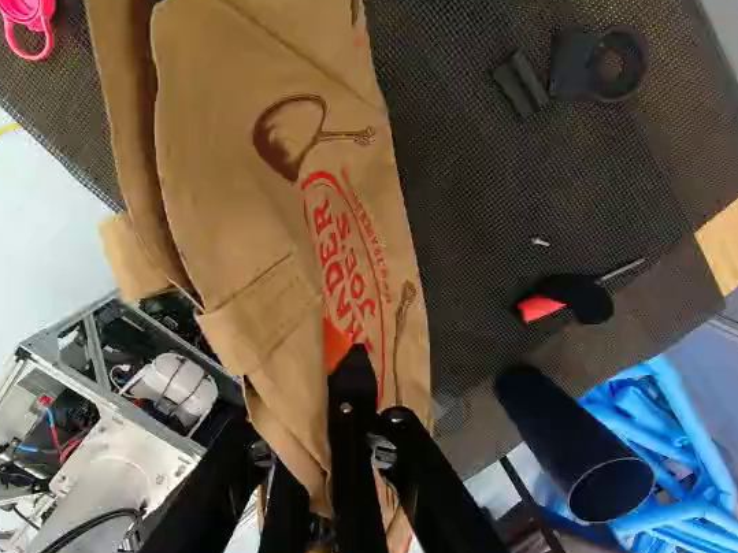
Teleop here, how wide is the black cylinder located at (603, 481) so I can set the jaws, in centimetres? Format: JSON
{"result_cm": 8}
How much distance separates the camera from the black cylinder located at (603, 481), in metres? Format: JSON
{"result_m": 0.35}
